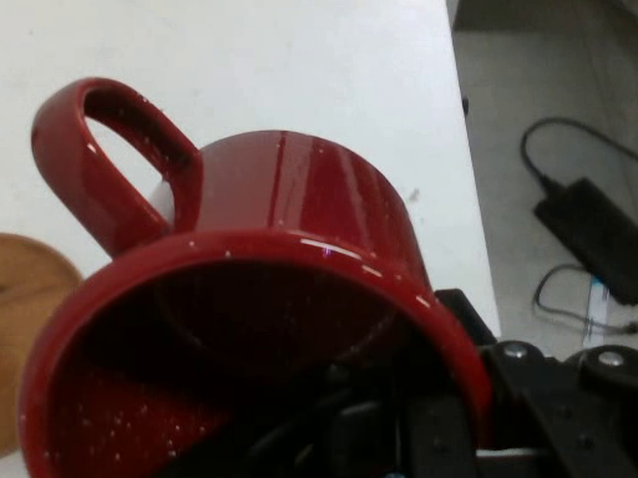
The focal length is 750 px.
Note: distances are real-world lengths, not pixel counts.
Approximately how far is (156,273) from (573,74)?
4.451ft

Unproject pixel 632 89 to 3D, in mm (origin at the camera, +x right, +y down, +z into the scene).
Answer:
(551, -265, 1344)

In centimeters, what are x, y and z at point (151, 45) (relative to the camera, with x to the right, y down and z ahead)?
(-13.1, -15.2, 59.5)

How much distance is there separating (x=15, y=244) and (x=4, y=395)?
0.093 m

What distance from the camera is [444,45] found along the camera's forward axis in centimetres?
60.4

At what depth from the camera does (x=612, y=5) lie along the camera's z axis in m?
1.451

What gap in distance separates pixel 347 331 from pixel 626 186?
1.135m

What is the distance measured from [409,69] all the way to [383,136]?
0.071 meters

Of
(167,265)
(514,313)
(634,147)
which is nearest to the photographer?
(167,265)

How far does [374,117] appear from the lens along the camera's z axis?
0.563m

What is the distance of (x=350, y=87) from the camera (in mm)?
578

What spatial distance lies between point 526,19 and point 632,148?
1.093 ft

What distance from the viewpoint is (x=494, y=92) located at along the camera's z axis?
4.384ft

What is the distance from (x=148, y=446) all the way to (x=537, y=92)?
1270mm

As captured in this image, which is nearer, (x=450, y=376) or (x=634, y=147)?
(x=450, y=376)

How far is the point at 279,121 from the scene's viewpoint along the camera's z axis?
0.558 meters

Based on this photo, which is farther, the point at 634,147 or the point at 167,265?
the point at 634,147

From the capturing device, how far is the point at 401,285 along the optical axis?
13.4 cm

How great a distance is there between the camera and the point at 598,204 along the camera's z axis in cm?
120.5

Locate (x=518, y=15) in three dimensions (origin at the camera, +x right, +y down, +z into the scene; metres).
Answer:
(0.377, -0.422, 1.437)

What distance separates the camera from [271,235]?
130mm

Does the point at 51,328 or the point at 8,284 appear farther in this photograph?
the point at 8,284

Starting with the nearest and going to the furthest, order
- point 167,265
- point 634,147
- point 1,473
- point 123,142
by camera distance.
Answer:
point 167,265, point 1,473, point 123,142, point 634,147
